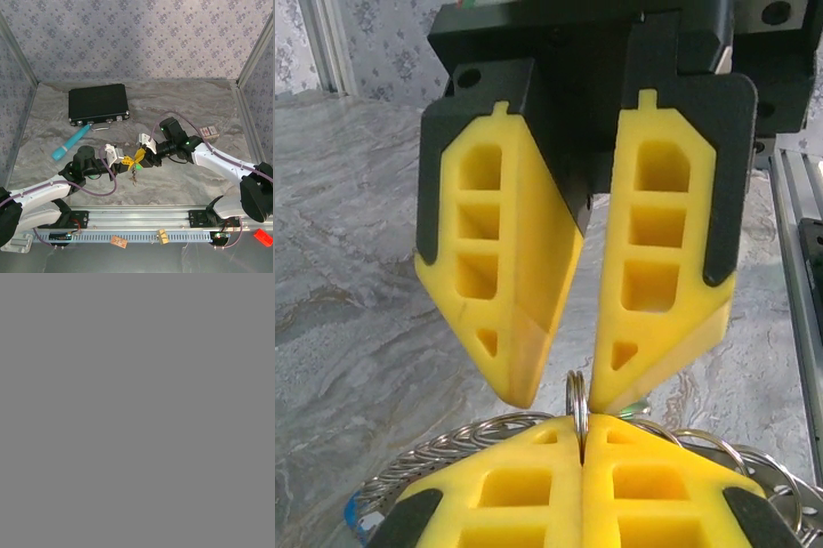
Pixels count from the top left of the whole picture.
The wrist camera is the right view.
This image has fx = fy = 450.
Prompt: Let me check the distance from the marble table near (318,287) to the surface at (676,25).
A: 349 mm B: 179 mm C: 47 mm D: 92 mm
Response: A

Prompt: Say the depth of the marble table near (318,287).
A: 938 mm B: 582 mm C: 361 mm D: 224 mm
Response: C

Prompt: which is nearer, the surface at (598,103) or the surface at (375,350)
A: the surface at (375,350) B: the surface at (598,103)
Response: B

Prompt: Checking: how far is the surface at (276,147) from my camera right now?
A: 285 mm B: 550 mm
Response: B

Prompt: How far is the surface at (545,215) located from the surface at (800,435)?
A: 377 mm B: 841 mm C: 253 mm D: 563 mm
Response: C

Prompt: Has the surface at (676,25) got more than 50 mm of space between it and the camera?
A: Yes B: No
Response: A

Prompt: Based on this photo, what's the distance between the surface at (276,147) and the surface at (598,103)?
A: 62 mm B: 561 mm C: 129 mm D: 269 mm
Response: B

